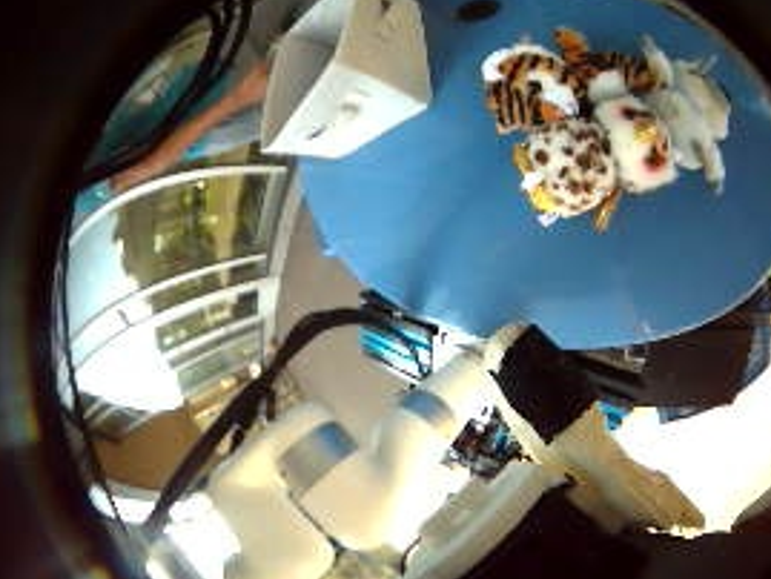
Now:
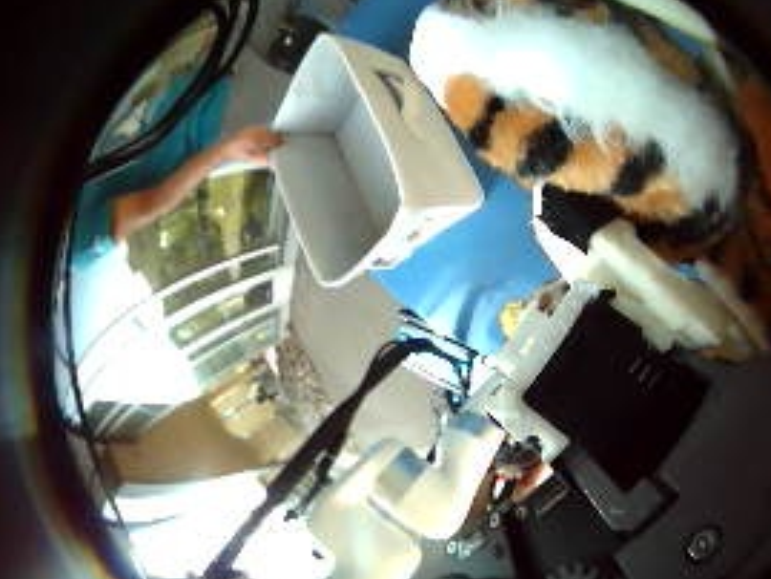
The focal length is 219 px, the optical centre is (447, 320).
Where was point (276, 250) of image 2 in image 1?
[263, 259]
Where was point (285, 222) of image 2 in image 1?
[273, 230]
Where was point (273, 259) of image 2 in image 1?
[260, 268]
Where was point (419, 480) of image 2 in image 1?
[344, 463]
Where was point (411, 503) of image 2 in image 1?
[329, 491]
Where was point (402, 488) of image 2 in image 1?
[321, 470]
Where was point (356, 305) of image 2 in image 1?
hidden
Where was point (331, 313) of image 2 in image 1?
hidden
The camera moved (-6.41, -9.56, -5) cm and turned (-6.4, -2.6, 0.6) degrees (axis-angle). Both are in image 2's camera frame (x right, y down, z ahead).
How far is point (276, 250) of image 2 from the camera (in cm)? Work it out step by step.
Same point in image 1: (263, 259)
Lens distortion: too large to triangulate
Estimated depth ~ 220.8 cm
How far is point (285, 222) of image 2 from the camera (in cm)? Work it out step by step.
Same point in image 1: (273, 230)
Lens distortion: too large to triangulate
Estimated depth ~ 185.5 cm
